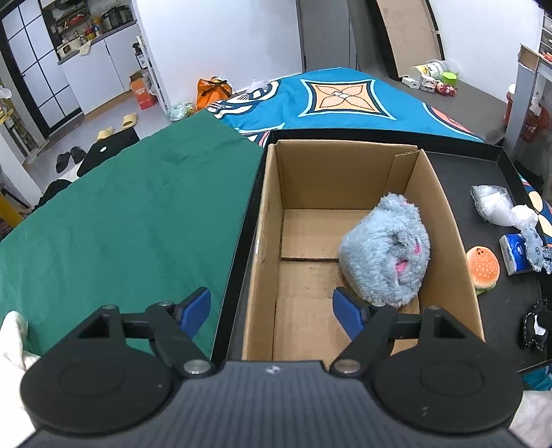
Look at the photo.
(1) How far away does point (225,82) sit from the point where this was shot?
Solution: About 1.173 meters
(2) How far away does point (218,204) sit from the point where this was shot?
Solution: About 0.350 meters
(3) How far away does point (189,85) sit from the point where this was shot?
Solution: About 1.241 meters
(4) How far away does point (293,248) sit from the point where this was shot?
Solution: About 0.269 meters
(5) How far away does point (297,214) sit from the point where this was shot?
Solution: About 0.293 meters
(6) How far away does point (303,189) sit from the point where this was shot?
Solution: About 0.271 meters
